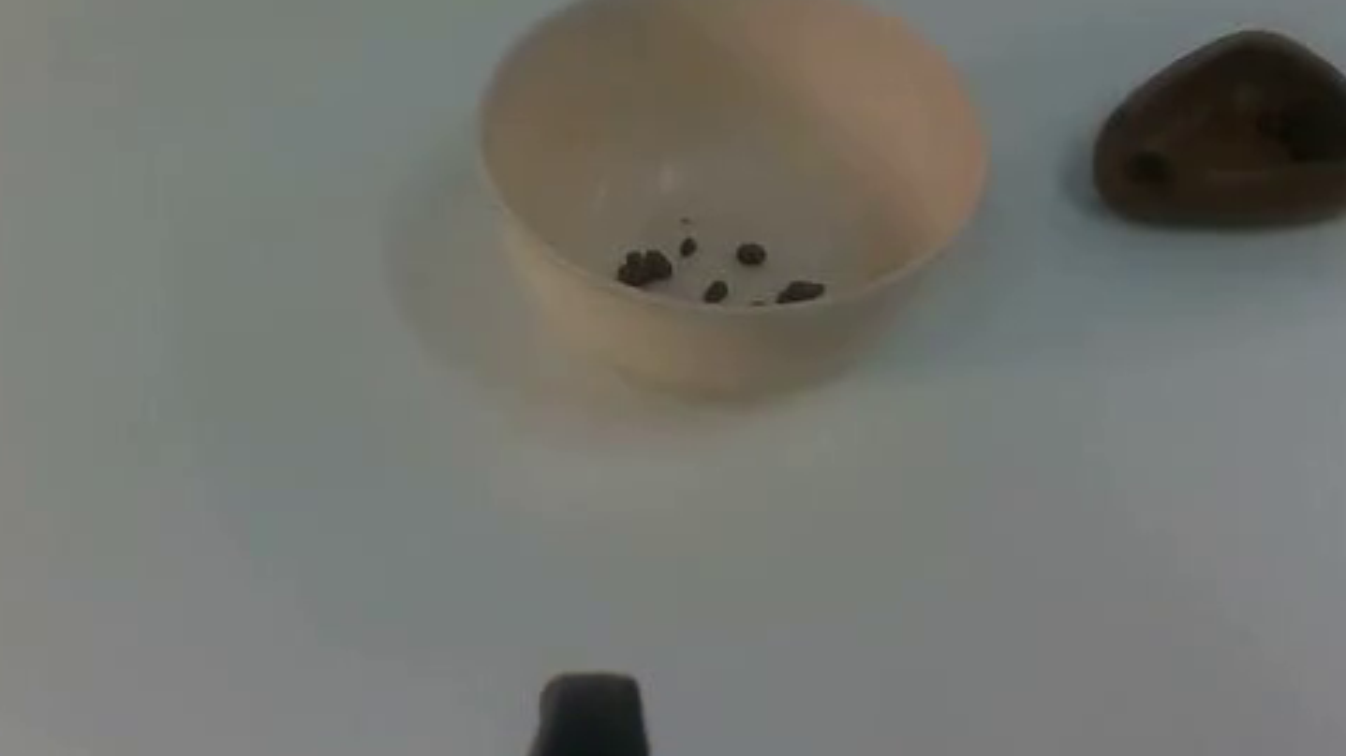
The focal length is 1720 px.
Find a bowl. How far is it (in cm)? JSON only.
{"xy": [757, 130], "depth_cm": 55.8}
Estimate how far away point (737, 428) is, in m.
0.503
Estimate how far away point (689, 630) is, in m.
0.457
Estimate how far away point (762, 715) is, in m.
0.441
